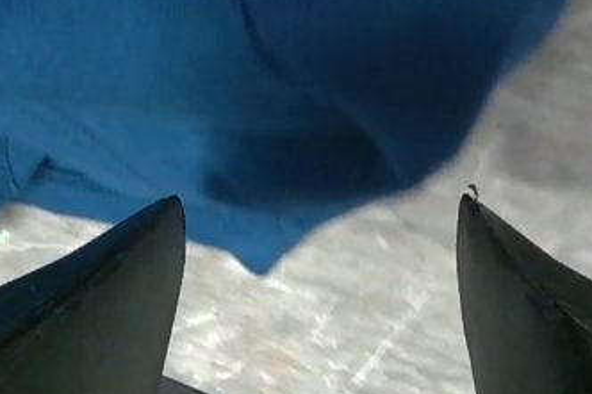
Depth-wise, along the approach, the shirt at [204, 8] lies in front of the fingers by 1.1 cm.
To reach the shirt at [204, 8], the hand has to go left.
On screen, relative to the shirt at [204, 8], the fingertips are lower.
